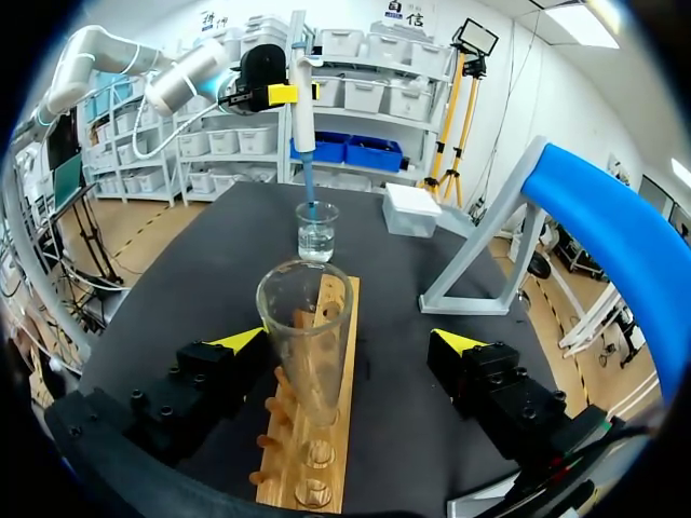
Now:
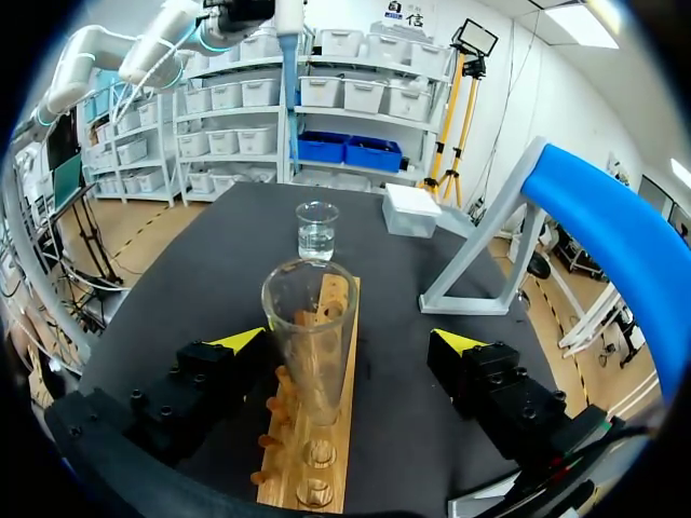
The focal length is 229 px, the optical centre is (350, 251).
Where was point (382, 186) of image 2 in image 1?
[383, 185]
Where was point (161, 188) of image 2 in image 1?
[161, 188]
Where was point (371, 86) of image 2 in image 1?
[372, 86]
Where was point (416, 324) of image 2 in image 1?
[415, 324]
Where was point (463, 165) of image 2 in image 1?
[464, 165]
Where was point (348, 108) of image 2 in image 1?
[348, 108]
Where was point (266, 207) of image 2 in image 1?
[266, 207]
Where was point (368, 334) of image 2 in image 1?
[368, 334]
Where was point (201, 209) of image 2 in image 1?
[201, 209]
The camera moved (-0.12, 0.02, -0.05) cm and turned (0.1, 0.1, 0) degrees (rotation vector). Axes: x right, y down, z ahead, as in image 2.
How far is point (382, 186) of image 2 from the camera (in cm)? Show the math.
In image 1: (383, 185)
Lens distortion: small
Without the rotation = (383, 185) rotated by (-0.1, -0.1, 0) degrees = (383, 185)
Shift in x = 383 - 382 = 1 px, too small to triangulate
Estimated depth ~ 215.0 cm
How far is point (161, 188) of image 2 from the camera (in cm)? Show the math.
In image 1: (161, 188)
Lens distortion: too large to triangulate
Estimated depth ~ 201.3 cm
